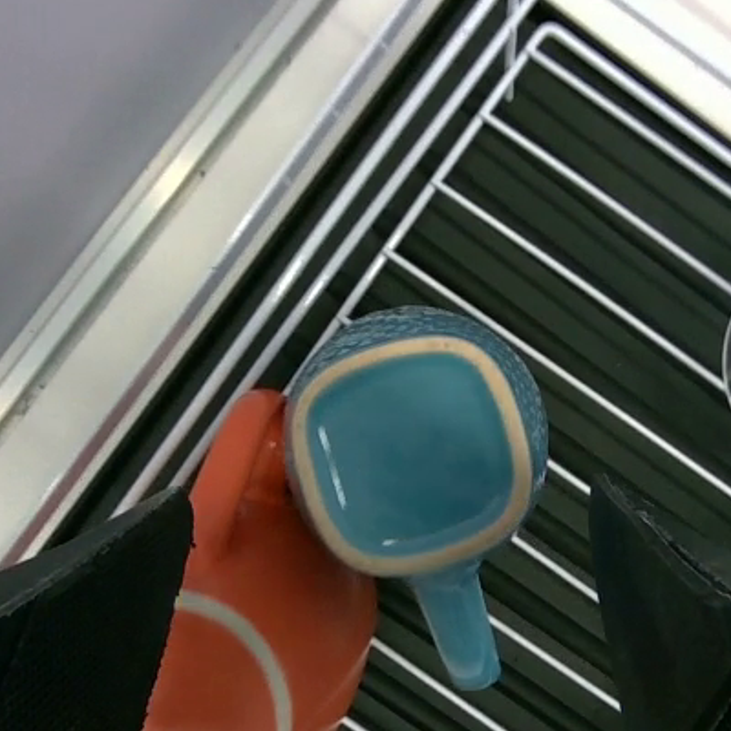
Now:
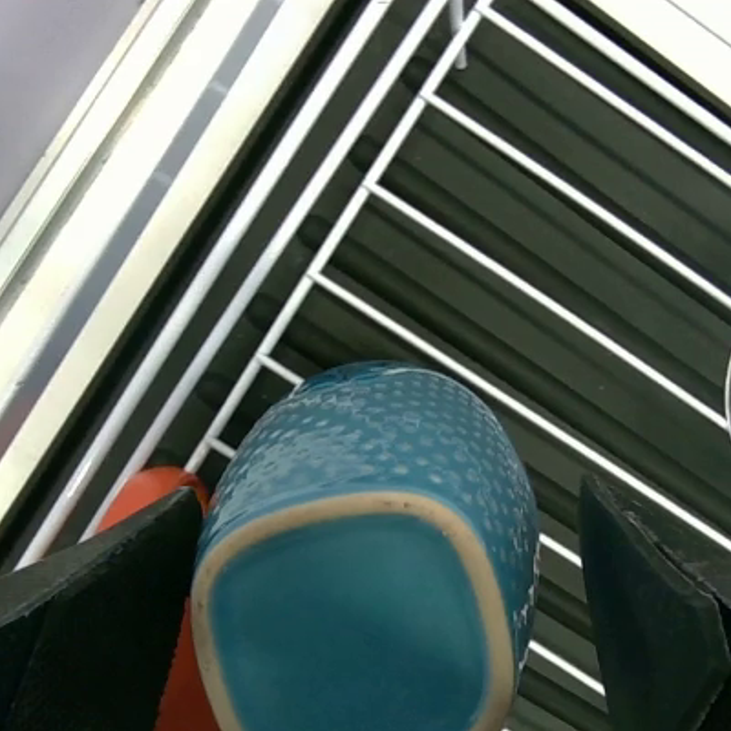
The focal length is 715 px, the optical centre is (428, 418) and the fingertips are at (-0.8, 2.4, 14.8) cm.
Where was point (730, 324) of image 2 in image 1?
[725, 313]
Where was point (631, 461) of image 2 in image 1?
[643, 424]
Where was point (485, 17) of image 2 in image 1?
[531, 57]
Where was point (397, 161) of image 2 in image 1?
[456, 170]
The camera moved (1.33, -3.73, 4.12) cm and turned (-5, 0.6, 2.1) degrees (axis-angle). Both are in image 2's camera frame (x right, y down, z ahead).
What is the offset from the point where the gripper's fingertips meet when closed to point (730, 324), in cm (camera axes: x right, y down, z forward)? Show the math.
Match in image 1: (725, 313)
Lens distortion: small
With the camera's turn undone = (725, 313) rotated by (5, -0.6, -2.1) degrees = (716, 238)
Shift in y = 238 - 324 = -86 px
Pixels from centre = 238 - 418 = -180 px
Depth = (focal length × move down - pixels from centre × move ahead) / shift = (715 × (-3.73) - (-180) × 4.12) / (-86) = (-2666.95 - (-741.6)) / (-86) = -1925.35 / (-86) = 22.4 cm
Right of the camera = (x - centre x) × depth / focal length = (730 - 428) × 22.4 / 715 = 9.5 cm
Down from the camera = (y - centre y) × depth / focal length = (324 - 418) × 22.4 / 715 = -2.9 cm
Offset = (right, down, depth) - fingertips = (9.5, -2.9, 22.4) - (-0.8, 2.4, 14.8) = (10.3, -5.3, 7.6) cm
Between the fingers? no
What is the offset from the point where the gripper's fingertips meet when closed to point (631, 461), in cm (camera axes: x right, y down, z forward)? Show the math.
Match in image 1: (643, 424)
Lens distortion: small
With the camera's turn undone = (643, 424) rotated by (5, -0.6, -2.1) degrees = (635, 354)
Shift in y = 354 - 461 = -107 px
Pixels from centre = 354 - 418 = -64 px
Depth = (focal length × move down - pixels from centre × move ahead) / shift = (715 × (-3.73) - (-64) × 4.12) / (-107) = (-2666.95 - (-263.68)) / (-107) = -2403.27 / (-107) = 22.5 cm
Right of the camera = (x - centre x) × depth / focal length = (631 - 428) × 22.5 / 715 = 6.4 cm
Down from the camera = (y - centre y) × depth / focal length = (461 - 418) × 22.5 / 715 = 1.4 cm
Offset = (right, down, depth) - fingertips = (6.4, 1.4, 22.5) - (-0.8, 2.4, 14.8) = (7.2, -1.0, 7.7) cm
Between the fingers? no
